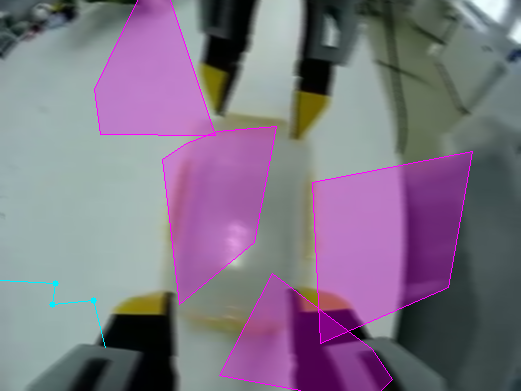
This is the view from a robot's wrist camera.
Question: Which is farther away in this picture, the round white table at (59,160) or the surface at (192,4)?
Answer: The surface at (192,4).

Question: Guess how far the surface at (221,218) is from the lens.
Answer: 24.7 cm.

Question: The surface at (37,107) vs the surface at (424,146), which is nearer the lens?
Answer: The surface at (37,107).

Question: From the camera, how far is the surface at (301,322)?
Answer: 7.8 cm.

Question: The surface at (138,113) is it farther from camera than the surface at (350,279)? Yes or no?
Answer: Yes.

